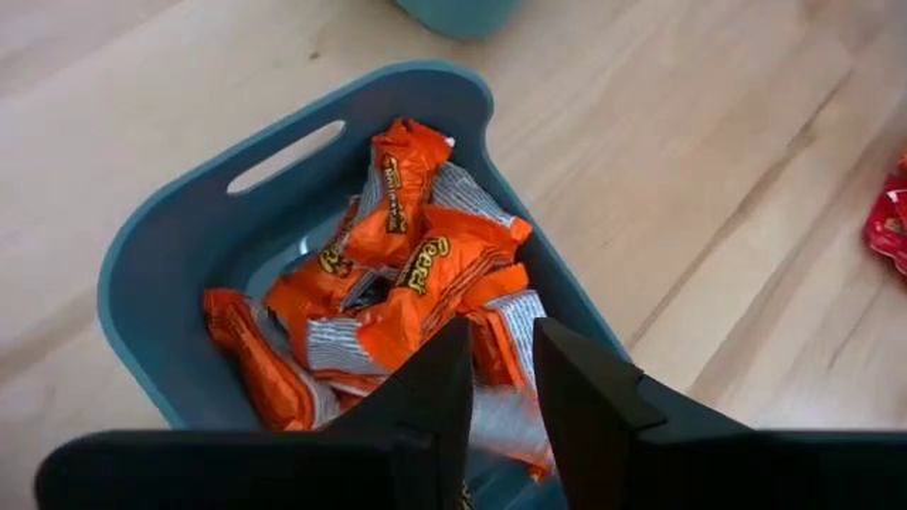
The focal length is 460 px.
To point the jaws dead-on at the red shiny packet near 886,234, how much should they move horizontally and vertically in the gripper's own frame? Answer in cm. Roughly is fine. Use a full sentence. The alignment correction needed for the red shiny packet near 886,234 in the end effector's frame is 29 centimeters to the right and 4 centimeters down.
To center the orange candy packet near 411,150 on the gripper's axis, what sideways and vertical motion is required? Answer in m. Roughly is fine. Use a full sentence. The sideways and vertical offset from the gripper's axis to the orange candy packet near 411,150 is 0.03 meters to the left and 0.03 meters up.
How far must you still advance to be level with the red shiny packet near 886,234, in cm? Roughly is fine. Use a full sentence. The forward offset of the red shiny packet near 886,234 from the gripper's fingertips along the tool axis is 21 centimeters.
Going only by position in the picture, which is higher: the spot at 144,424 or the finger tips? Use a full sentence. In the picture, the finger tips appear higher than the spot at 144,424.
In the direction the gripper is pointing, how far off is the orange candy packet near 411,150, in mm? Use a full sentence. The along-axis distance from the fingertips to the orange candy packet near 411,150 works out to 98 millimeters.
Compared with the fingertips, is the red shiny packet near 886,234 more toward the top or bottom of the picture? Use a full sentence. The red shiny packet near 886,234 is nearer the top of the picture than the fingertips.
